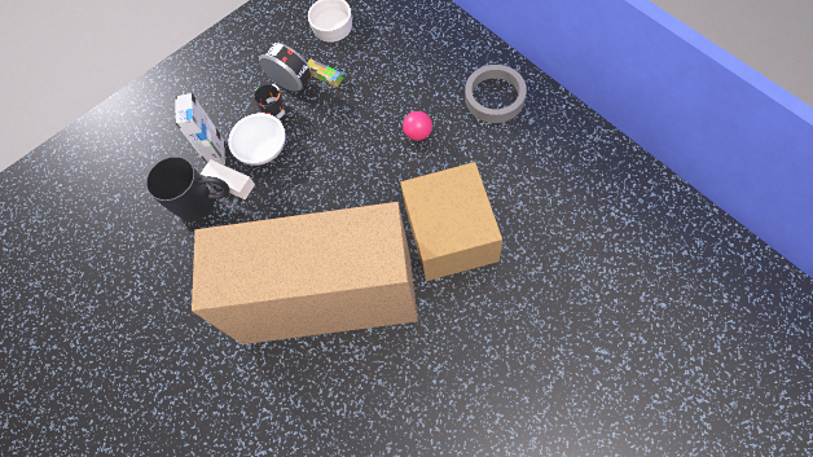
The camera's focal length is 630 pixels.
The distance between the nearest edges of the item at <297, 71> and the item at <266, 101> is 2.1 cm.
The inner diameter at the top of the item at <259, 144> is 8.1 cm.
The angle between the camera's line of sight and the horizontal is 68°.
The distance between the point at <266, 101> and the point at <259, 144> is 8.1 cm.
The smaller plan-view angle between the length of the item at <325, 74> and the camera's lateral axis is 31°.
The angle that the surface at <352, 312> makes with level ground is 90°.
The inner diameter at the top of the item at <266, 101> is 3.9 cm.
